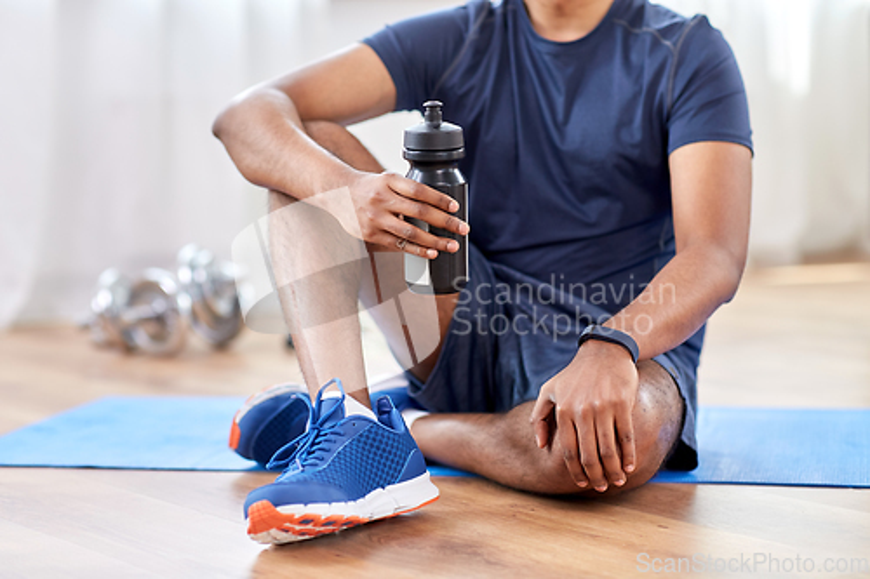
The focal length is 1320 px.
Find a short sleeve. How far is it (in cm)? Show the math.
Location: (705, 91)
Opposite edges: (698, 16), (712, 139)
Apparent size = √((712 − 698)² + (139 − 16)²) = 124 px
Actual size ≈ 15.5 cm
Depth = focal length × actual size / apparent size = 1320 × 15.5 / 124 = 165.0 cm
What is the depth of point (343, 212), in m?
1.578
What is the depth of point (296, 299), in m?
1.613
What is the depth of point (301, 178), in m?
1.617
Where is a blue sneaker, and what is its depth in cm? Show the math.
Location: (291, 416)
Opposite edges: (230, 433), (406, 385)
Apparent size = √((406 − 230)² + (433 − 385)²) = 182 px
Actual size ≈ 24.0 cm
Depth = focal length × actual size / apparent size = 1320 × 24.0 / 182 = 174.1 cm
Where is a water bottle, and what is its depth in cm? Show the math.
Location: (444, 178)
Opposite edges: (434, 101), (441, 292)
Apparent size = √((441 − 434)² + (292 − 101)²) = 191 px
Actual size ≈ 21.2 cm
Depth = focal length × actual size / apparent size = 1320 × 21.2 / 191 = 146.5 cm
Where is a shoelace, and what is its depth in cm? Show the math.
Location: (312, 437)
Opposite edges: (286, 468), (343, 388)
Apparent size = √((343 − 286)² + (468 − 388)²) = 98 px
Actual size ≈ 11.2 cm
Depth = focal length × actual size / apparent size = 1320 × 11.2 / 98 = 150.9 cm
